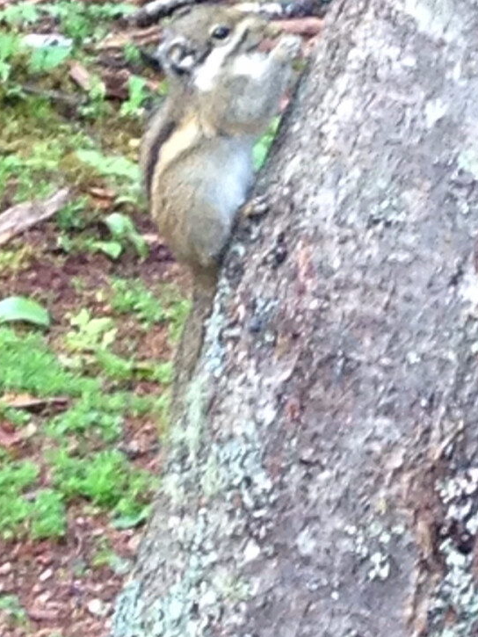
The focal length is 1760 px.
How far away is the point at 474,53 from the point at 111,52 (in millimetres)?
5047

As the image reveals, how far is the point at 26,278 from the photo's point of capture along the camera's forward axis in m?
5.84

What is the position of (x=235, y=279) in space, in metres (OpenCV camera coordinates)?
(-0.01, -0.06, 2.56)

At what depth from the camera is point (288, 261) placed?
245cm

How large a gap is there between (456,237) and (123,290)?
353cm

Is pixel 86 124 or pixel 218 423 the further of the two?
pixel 86 124

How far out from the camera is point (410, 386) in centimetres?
236

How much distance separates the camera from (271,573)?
8.00 feet

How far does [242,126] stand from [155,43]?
3.45 meters

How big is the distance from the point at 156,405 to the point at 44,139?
1780 millimetres

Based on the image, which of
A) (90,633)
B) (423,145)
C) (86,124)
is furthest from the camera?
(86,124)

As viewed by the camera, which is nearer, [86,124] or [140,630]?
[140,630]

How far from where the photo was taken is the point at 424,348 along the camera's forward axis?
2.35 m

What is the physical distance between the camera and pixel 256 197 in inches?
100

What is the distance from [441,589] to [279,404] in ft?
1.11

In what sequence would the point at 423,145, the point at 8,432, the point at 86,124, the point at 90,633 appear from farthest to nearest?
the point at 86,124 → the point at 8,432 → the point at 90,633 → the point at 423,145

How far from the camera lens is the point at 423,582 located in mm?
2372

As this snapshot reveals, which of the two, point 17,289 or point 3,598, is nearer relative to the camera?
point 3,598

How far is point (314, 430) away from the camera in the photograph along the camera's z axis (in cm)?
240

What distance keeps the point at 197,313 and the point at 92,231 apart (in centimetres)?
324

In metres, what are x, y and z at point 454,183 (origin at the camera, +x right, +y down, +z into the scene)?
(0.29, -0.18, 2.33)

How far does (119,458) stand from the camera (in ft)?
16.2

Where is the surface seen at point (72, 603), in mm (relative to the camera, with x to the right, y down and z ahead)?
(-418, 715, 4389)
